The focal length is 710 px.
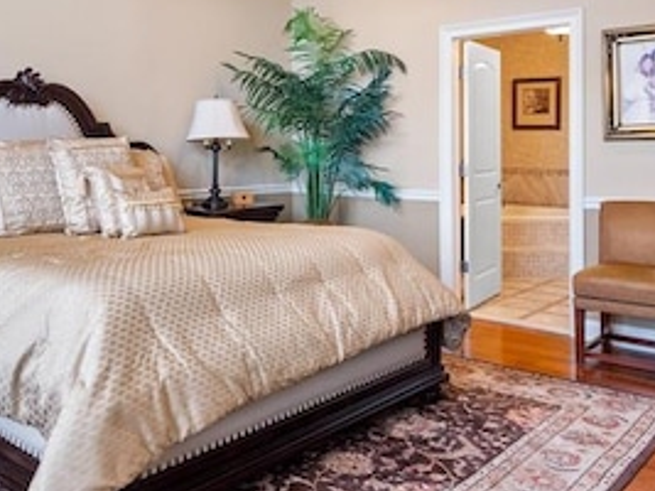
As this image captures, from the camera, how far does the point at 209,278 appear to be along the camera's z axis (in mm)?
2461

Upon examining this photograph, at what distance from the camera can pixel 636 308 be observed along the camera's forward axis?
13.6 ft

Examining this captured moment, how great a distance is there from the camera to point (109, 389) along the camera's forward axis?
79.7 inches

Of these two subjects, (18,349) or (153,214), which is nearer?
(18,349)

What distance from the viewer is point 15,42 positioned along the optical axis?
408 cm

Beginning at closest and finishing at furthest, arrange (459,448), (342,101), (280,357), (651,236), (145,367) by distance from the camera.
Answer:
(145,367) < (280,357) < (459,448) < (651,236) < (342,101)

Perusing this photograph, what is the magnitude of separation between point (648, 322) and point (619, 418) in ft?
4.35

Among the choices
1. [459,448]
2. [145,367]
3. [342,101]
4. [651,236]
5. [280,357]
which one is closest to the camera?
[145,367]

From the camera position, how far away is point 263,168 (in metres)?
5.99

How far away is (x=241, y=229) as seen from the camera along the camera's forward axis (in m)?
3.52

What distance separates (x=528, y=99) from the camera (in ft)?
29.1

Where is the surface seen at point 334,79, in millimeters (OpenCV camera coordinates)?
(35, -1346, 5625)

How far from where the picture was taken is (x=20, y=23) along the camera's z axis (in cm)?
409

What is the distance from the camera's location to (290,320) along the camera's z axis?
268cm

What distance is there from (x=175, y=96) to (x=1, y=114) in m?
1.46

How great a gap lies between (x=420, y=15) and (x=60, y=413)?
13.9ft

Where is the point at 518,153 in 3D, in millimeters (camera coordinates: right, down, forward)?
(2262, -1178, 8996)

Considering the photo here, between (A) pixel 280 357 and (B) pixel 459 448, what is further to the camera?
(B) pixel 459 448

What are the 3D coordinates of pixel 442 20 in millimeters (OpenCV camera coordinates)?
(820, -1670, 5215)

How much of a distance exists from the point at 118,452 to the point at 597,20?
3.98 m

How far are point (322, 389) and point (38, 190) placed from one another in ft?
5.96

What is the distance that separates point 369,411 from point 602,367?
1.82 meters

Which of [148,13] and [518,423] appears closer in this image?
[518,423]
